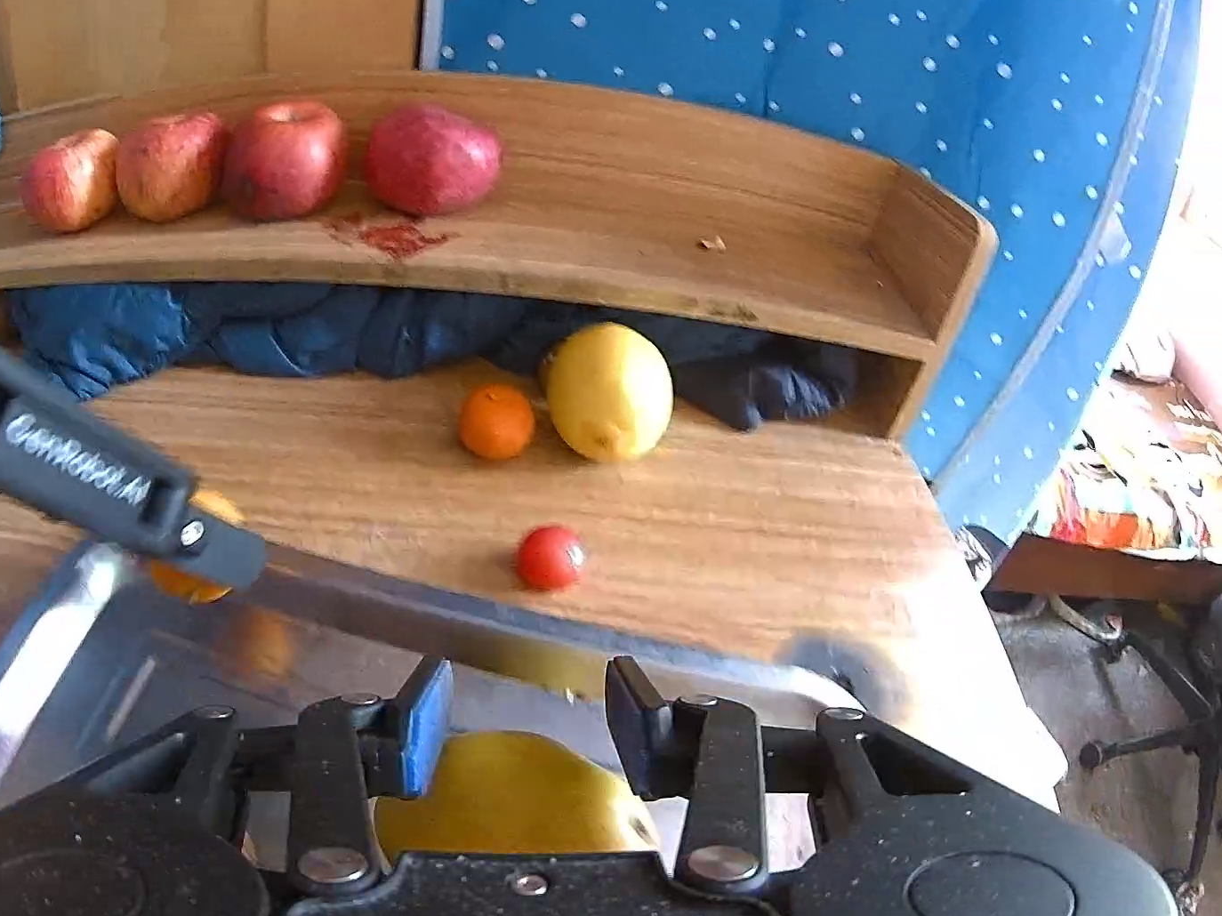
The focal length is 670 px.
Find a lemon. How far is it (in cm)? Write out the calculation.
Location: (607, 379)
Endpoints: (596, 324), (623, 459)
Span in the image = √((623 - 596)² + (459 - 324)²) = 138 px
Physical span ≈ 6.0 cm
Distance from the camera = focal length × physical span / span in the image = 670 × 6.0 / 138 = 29.1 cm
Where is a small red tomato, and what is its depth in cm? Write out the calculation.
Location: (548, 556)
Endpoints: (516, 557), (584, 557)
Span in the image = 584 - 516 = 68 px
Physical span ≈ 2.5 cm
Distance from the camera = focal length × physical span / span in the image = 670 × 2.5 / 68 = 24.6 cm
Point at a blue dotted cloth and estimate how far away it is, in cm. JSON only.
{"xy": [983, 42], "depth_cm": 24.0}
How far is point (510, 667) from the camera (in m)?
0.216
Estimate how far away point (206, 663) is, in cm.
20.5
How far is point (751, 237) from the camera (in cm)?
34.3
